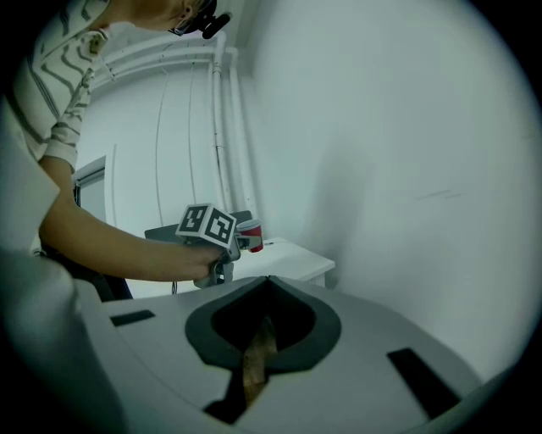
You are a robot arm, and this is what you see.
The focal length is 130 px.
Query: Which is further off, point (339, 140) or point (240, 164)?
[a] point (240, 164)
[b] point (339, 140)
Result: a
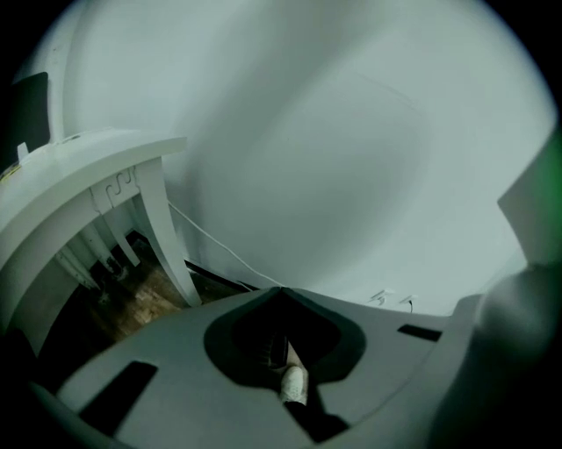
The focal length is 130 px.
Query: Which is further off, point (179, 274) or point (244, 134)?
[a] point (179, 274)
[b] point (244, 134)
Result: a
